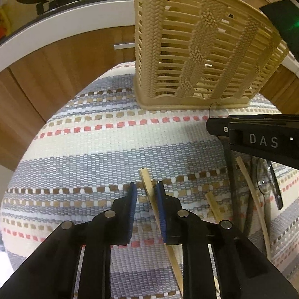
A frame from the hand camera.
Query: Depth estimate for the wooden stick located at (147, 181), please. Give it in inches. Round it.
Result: Approximately 5in
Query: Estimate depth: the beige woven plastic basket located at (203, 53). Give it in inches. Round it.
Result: Approximately 4in
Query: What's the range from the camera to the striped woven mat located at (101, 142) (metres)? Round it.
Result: Approximately 0.15m
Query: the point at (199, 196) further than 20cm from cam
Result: No
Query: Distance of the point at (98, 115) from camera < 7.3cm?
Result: No
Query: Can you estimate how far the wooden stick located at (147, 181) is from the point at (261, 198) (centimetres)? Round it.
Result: Approximately 15cm
